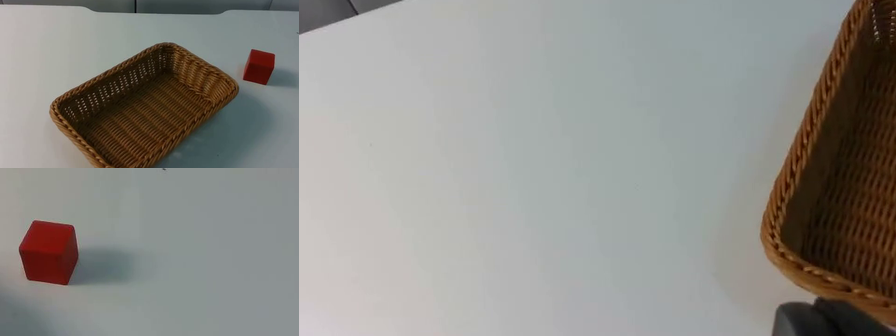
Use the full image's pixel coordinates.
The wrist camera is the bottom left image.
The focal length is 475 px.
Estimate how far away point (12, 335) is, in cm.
49.5
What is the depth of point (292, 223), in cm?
58.0
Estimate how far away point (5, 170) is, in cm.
69.3
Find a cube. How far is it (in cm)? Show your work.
Location: (49, 252)
Opposite edges: (44, 281), (53, 222)
Apparent size = sqrt((53 - 44)^2 + (281 - 222)^2) = 60 px
Real size: about 6.7 cm
Distance from the camera = focal length * real size / apparent size = 475 * 6.7 / 60 = 53.0 cm
